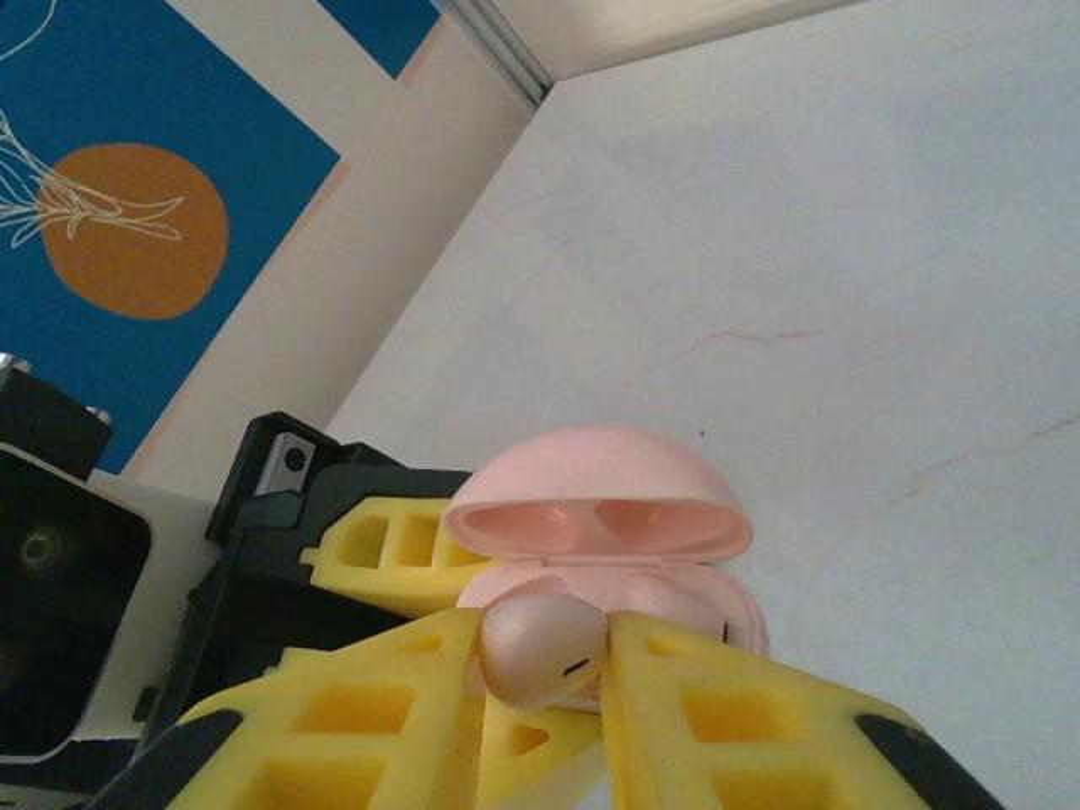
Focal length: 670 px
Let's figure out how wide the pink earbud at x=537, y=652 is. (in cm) roughly 1.5 cm
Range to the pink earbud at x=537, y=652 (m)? 0.079 m.
